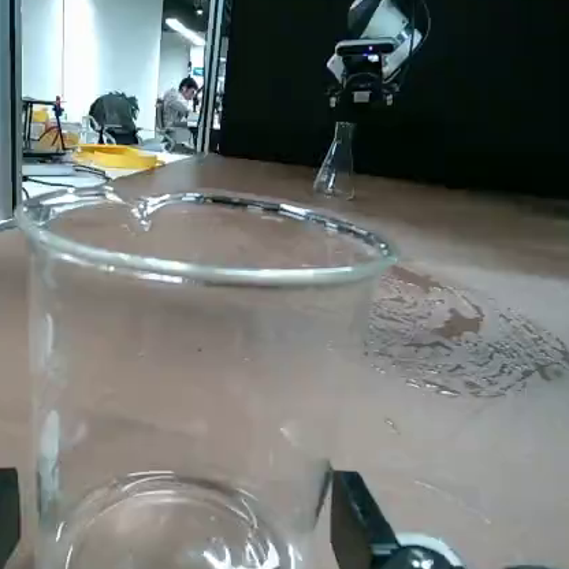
What's the offset between my fingertips and the liquid located at [159, 546], per axis of my own frame?
A. left: 6 millimeters, down: 24 millimeters and forward: 2 millimeters
B. left: 6 millimeters, up: 24 millimeters and forward: 2 millimeters

A.

